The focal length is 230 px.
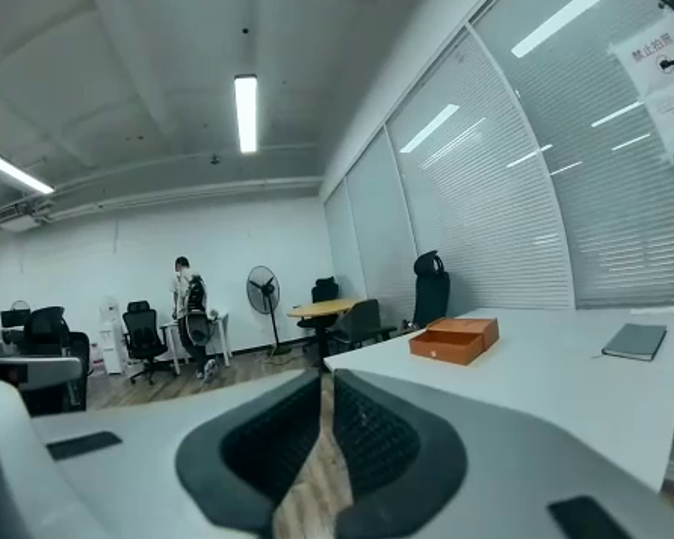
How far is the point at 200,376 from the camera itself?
2633mm

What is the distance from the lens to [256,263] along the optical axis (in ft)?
12.528

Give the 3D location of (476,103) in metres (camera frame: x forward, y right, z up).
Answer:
(1.020, 0.821, 0.938)

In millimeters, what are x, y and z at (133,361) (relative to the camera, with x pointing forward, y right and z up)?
(2816, -3262, -1564)

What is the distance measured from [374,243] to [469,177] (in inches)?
54.46

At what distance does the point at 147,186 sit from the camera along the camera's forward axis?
317.6 centimetres

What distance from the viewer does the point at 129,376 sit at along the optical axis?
2.551 m

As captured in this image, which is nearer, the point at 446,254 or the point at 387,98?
the point at 446,254

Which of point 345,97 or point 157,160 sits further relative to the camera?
point 157,160

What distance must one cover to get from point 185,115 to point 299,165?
2.135m

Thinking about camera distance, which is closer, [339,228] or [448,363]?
[448,363]

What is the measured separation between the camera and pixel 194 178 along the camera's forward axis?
3.424 m

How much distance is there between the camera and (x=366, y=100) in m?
2.059

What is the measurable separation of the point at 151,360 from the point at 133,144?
3.649 m

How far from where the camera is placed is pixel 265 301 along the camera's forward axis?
146.39 inches

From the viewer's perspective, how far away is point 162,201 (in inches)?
128.45

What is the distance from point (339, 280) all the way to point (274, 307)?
1.195 metres
